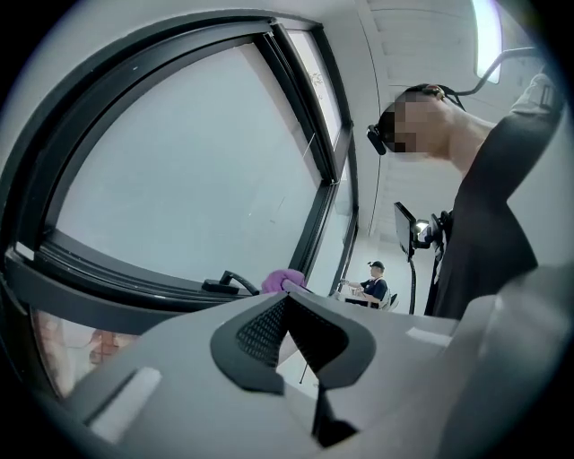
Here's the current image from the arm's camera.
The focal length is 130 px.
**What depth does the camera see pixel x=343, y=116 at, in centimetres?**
111.2 centimetres

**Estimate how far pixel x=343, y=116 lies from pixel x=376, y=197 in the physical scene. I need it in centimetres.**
152.3 centimetres

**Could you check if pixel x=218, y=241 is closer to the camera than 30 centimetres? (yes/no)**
no

